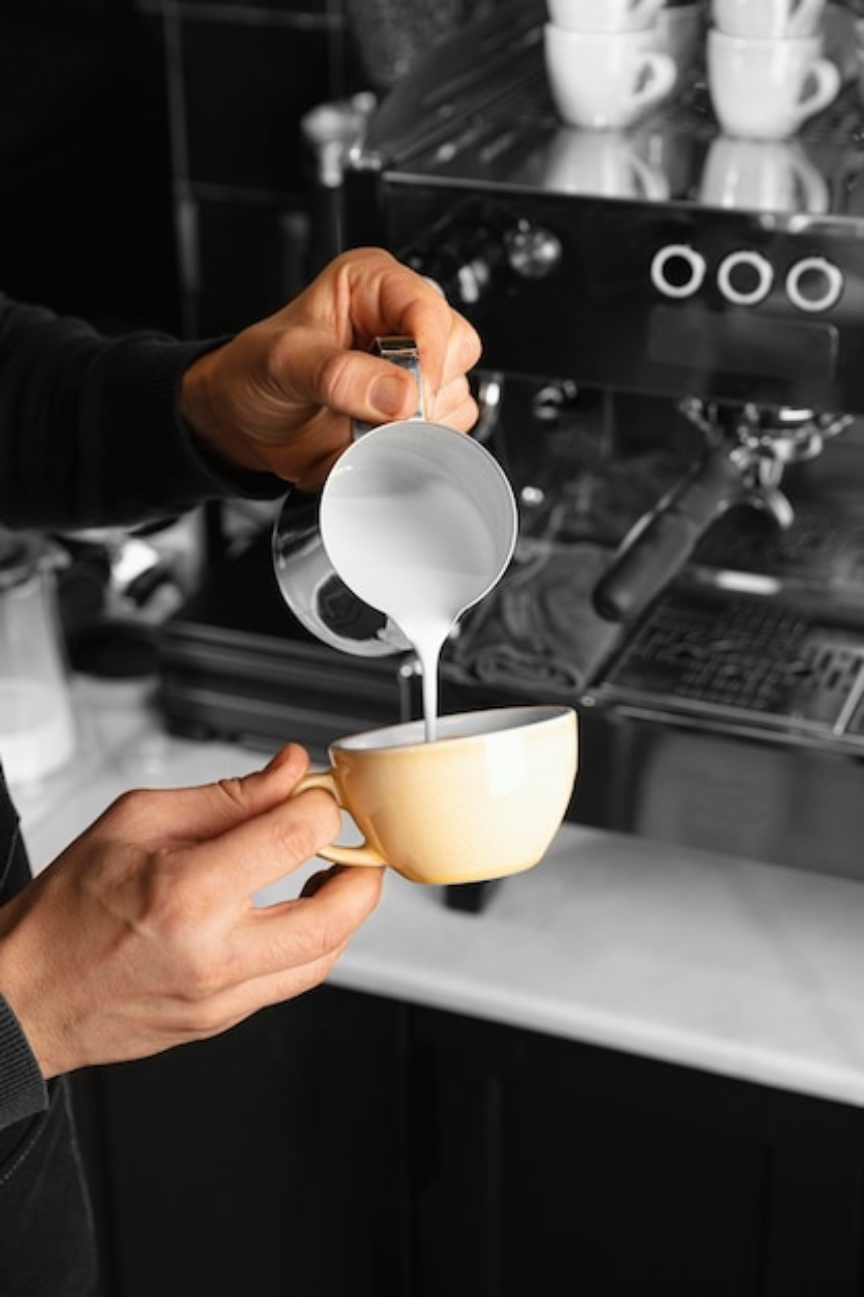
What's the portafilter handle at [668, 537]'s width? ~0.03 m.
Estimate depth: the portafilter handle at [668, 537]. ~1.73 m.
